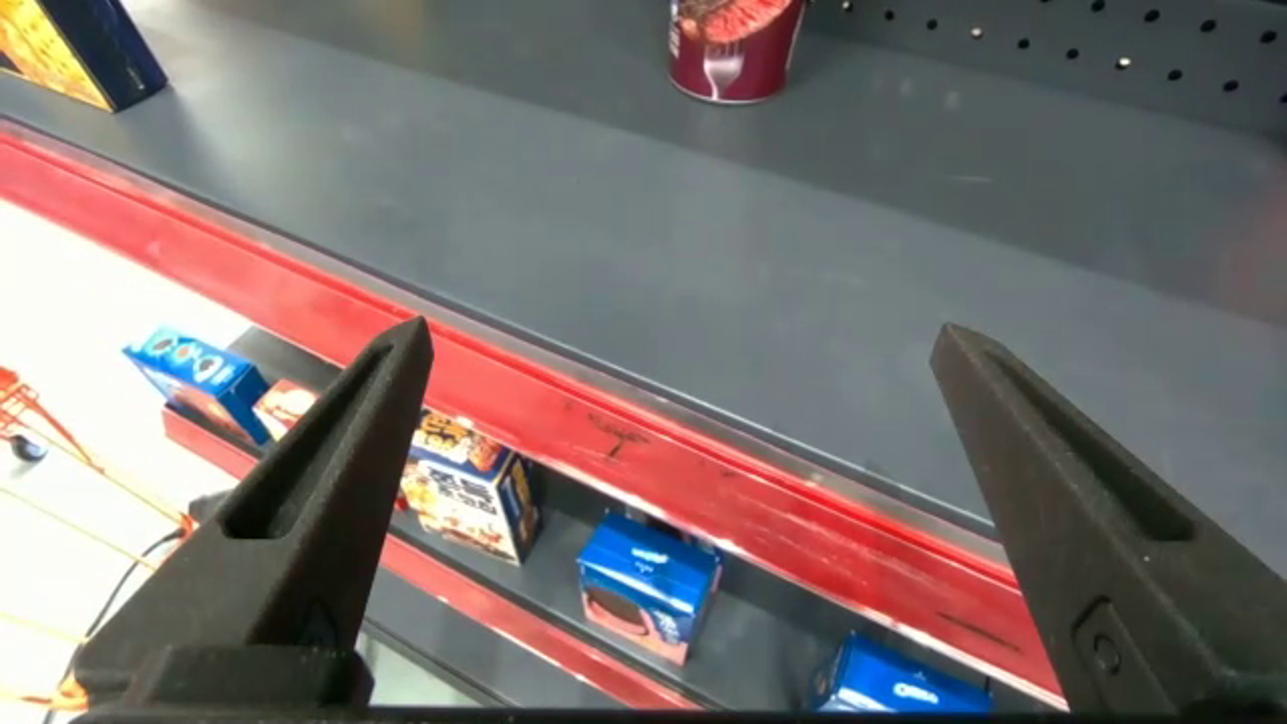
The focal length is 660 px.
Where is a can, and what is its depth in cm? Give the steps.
Location: (730, 33)
Edges: (670, 52), (791, 52)
Span in pixels = 791 - 670 = 121 px
True span: about 6.9 cm
Depth = focal length * true span / span in pixels = 660 * 6.9 / 121 = 37.6 cm
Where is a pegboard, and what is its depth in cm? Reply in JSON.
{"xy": [1173, 57], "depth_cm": 36.3}
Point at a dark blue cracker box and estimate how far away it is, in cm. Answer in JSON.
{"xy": [208, 381], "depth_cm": 63.3}
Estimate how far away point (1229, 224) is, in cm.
33.3
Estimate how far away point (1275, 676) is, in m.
0.061
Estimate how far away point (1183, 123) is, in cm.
37.5
